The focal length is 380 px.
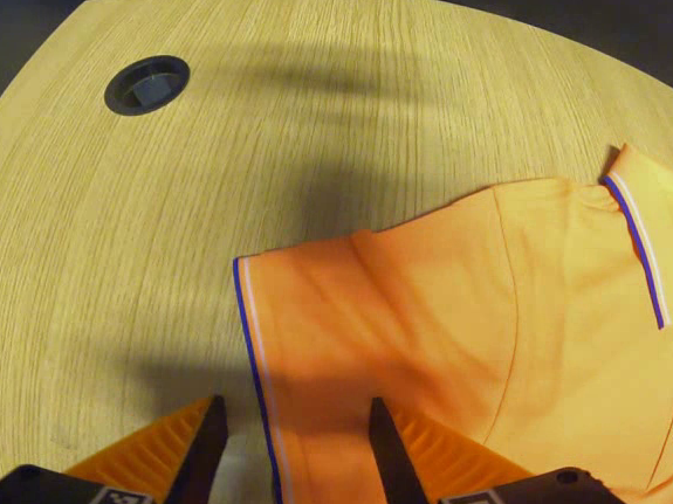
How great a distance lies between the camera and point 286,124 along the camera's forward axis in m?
0.203

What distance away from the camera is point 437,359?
164mm

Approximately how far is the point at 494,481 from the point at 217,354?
0.133 metres

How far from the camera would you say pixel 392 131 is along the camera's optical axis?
0.206m

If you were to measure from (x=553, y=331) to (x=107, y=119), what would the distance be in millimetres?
305

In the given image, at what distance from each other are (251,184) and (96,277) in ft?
0.336

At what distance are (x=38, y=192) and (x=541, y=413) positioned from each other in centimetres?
33.0

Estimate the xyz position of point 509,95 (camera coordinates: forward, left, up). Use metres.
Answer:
(0.223, -0.125, 0.124)

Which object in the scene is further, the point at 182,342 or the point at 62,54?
the point at 62,54

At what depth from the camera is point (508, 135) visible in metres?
0.212

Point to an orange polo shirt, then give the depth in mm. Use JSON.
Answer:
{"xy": [560, 309], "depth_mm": 176}

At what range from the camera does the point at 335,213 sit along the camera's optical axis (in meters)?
0.189

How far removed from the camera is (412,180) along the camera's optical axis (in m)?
0.197

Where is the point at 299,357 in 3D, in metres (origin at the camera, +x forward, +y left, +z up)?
(0.161, 0.016, -0.054)

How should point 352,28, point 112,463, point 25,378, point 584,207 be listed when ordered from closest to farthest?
point 112,463 → point 25,378 → point 584,207 → point 352,28

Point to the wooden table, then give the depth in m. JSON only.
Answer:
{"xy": [80, 262], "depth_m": 0.171}

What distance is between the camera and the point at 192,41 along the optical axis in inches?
8.72

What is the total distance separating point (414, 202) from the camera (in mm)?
193

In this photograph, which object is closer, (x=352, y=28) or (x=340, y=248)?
(x=340, y=248)
